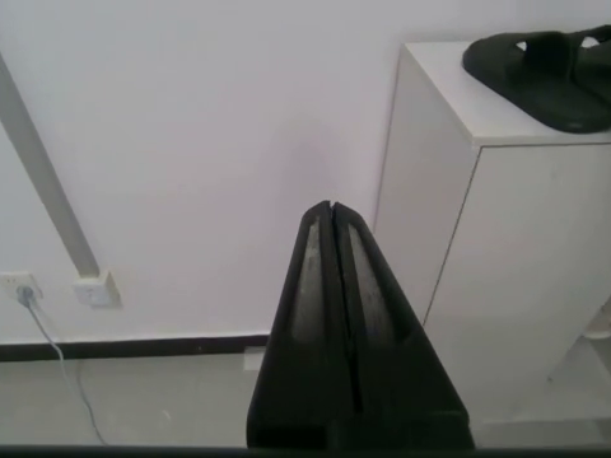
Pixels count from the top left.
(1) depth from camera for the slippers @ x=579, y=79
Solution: 49.2 cm
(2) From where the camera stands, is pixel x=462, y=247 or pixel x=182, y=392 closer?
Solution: Pixel x=462, y=247
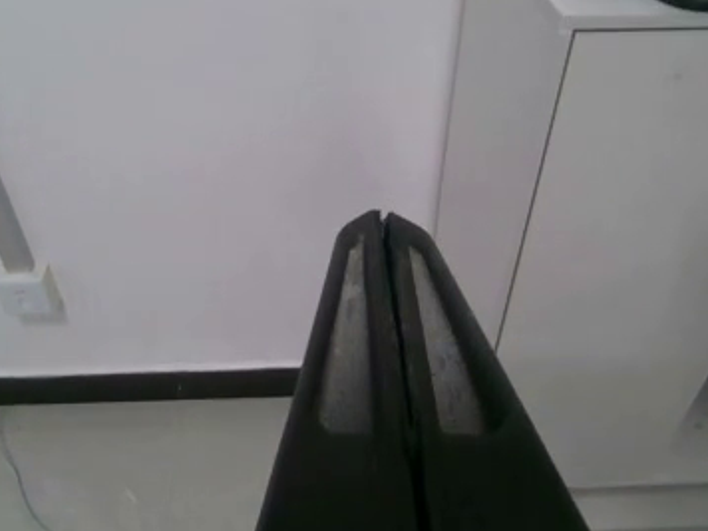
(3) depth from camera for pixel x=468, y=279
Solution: 78.2 cm
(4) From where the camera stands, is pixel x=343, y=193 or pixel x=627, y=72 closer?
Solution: Pixel x=627, y=72
